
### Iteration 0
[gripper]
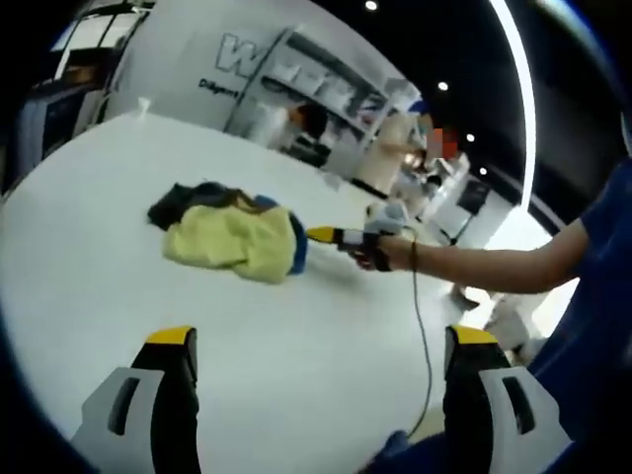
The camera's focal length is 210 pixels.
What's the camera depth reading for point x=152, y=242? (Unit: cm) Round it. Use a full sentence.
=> Point x=152, y=242 sits 23 centimeters from the camera.
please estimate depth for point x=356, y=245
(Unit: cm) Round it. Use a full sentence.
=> Point x=356, y=245 is at a depth of 39 centimeters.

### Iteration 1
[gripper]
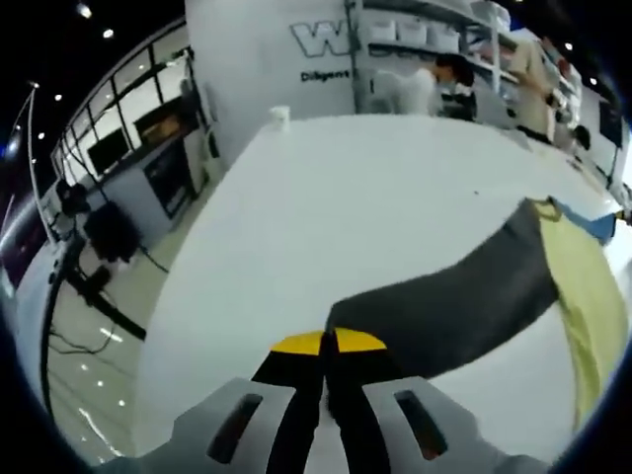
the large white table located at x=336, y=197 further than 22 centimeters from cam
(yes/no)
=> yes
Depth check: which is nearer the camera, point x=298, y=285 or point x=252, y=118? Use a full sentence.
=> Of the two, point x=298, y=285 and point x=252, y=118, the one nearest the camera is point x=298, y=285.

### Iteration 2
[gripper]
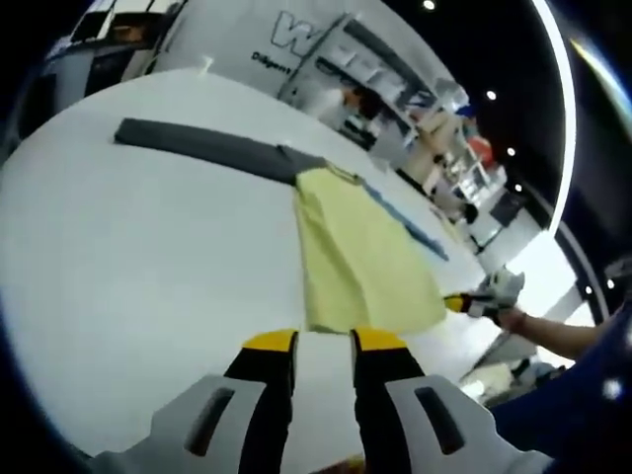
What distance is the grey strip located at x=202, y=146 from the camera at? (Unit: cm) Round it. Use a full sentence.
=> The z-distance from the camera to the grey strip located at x=202, y=146 is 26 centimeters.
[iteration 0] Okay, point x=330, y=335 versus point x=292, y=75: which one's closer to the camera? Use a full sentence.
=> Of the two, point x=330, y=335 and point x=292, y=75, the one nearest the camera is point x=330, y=335.
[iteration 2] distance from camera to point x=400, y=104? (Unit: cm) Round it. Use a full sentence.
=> As far as I can tell, point x=400, y=104 is 256 centimeters from the camera.

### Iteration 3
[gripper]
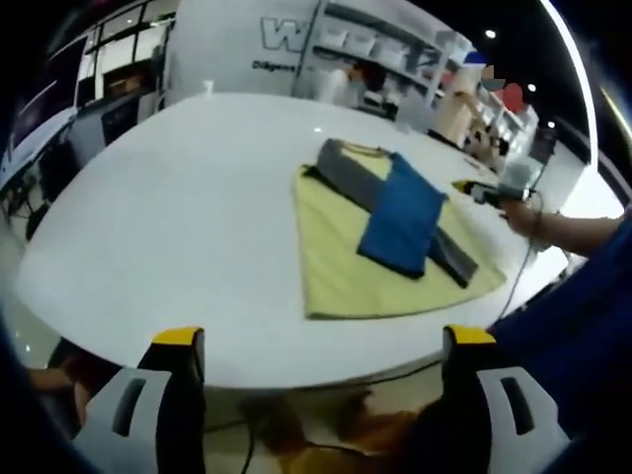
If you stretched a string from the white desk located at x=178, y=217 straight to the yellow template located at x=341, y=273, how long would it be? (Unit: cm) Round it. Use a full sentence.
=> The yellow template located at x=341, y=273 lies at a distance from the white desk located at x=178, y=217 of about 20 centimeters.

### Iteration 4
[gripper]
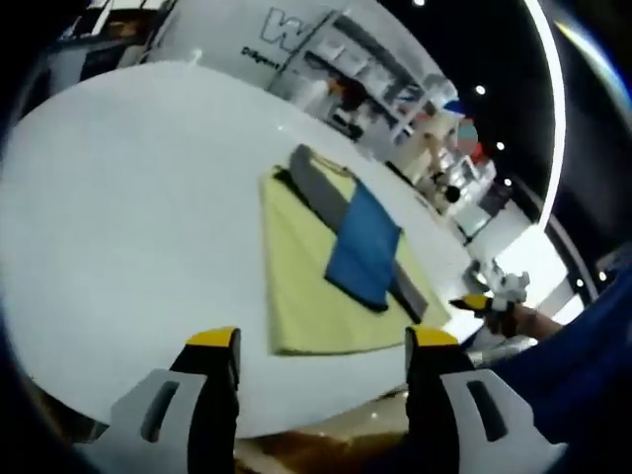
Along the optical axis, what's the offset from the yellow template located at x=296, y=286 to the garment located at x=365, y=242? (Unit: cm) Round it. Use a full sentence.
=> In this image, the garment located at x=365, y=242 is behind the yellow template located at x=296, y=286 by roughly 14 centimeters.
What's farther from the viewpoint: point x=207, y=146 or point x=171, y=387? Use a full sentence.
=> Ranking point x=207, y=146 and point x=171, y=387 by depth, the farther comes out as point x=207, y=146.
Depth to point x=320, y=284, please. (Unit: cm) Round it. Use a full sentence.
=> Point x=320, y=284 sits 20 centimeters from the camera.
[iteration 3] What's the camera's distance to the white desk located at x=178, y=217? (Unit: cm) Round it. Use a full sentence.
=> The white desk located at x=178, y=217 is at a depth of 21 centimeters.
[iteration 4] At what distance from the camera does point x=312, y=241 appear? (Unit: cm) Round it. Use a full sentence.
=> Along the camera's viewing axis, point x=312, y=241 is 24 centimeters out.

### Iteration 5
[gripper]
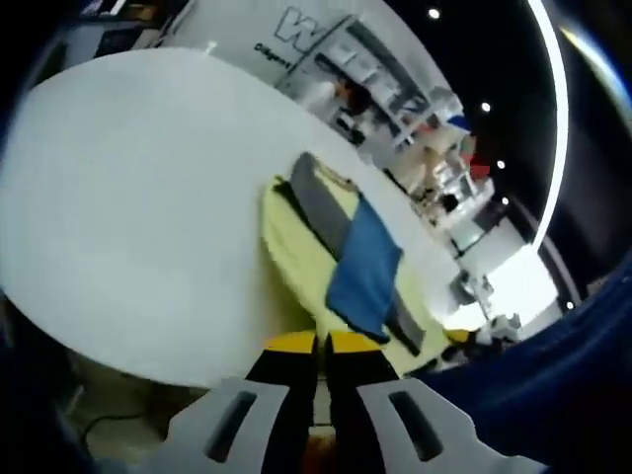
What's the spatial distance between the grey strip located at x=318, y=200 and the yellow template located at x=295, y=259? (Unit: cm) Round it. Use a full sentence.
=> In the real scene, the grey strip located at x=318, y=200 and the yellow template located at x=295, y=259 are separated by 15 centimeters, point to point.
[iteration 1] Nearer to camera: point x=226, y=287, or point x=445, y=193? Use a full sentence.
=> From the camera's viewpoint, the closer of point x=226, y=287 and point x=445, y=193 is point x=226, y=287.
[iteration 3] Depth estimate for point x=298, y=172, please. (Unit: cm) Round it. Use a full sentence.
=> Looking through the camera, point x=298, y=172 is about 31 centimeters away.
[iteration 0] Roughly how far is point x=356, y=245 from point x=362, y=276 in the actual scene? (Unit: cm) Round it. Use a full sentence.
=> The actual distance between point x=356, y=245 and point x=362, y=276 is close to 11 centimeters.
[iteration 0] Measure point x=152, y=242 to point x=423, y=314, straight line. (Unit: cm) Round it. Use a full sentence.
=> Going straight from point x=152, y=242 to point x=423, y=314 covers 61 centimeters.
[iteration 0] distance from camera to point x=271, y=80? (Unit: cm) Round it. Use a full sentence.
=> The camera is separated from point x=271, y=80 by 201 centimeters.
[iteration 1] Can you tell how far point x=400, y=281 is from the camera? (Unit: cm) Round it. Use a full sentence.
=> The camera sees point x=400, y=281 at a depth of 20 centimeters.
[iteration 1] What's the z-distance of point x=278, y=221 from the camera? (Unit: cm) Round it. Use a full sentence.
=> The z-distance from the camera to point x=278, y=221 is 29 centimeters.
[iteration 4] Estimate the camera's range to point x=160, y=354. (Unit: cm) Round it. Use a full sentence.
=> Point x=160, y=354 appears at a camera distance of 8 centimeters.
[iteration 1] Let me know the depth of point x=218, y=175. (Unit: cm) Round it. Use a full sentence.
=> Relative to the camera, point x=218, y=175 sits at a depth of 216 centimeters.
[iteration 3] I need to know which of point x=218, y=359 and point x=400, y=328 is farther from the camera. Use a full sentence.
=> For point x=218, y=359 versus point x=400, y=328, the deeper object is point x=400, y=328.
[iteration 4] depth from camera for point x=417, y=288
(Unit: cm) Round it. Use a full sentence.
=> The z-distance from the camera to point x=417, y=288 is 34 centimeters.
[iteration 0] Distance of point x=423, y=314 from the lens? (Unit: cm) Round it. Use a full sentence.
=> From the lens, point x=423, y=314 is about 49 centimeters away.
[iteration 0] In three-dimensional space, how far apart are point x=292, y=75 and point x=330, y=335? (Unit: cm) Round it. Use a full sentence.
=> A string stretched from point x=292, y=75 to point x=330, y=335 would measure 227 centimeters.
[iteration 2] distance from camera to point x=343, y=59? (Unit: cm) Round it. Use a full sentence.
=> Point x=343, y=59 appears at a camera distance of 155 centimeters.
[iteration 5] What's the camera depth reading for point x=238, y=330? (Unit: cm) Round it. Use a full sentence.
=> The camera sees point x=238, y=330 at a depth of 13 centimeters.
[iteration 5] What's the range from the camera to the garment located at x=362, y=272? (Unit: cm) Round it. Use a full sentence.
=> The depth of the garment located at x=362, y=272 is 28 centimeters.
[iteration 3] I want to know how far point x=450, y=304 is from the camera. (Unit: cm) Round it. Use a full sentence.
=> The distance between the lens and point x=450, y=304 is 22 centimeters.
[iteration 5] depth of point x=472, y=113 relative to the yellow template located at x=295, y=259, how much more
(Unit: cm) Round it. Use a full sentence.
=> Subtracting the depth of the yellow template located at x=295, y=259 from that of point x=472, y=113 gives 238 centimeters.
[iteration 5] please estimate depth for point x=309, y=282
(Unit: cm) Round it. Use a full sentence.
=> Point x=309, y=282 lies at roughly 20 centimeters from the camera.
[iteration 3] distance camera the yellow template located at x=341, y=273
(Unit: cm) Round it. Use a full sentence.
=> From the lens, the yellow template located at x=341, y=273 is about 21 centimeters away.
